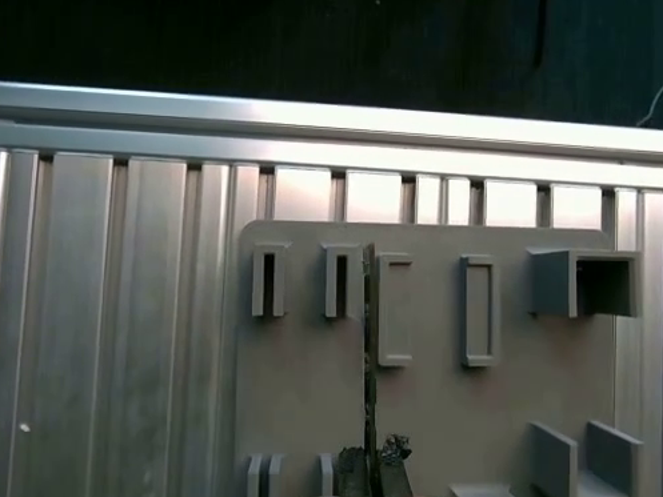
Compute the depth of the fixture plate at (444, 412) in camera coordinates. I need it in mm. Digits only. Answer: 284
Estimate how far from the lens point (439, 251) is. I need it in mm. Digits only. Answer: 288
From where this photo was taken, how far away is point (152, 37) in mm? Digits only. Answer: 1083
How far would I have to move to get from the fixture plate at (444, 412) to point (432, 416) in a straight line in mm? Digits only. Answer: 7
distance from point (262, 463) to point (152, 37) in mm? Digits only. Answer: 1032
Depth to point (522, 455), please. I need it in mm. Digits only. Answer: 285
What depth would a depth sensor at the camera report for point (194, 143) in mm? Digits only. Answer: 287
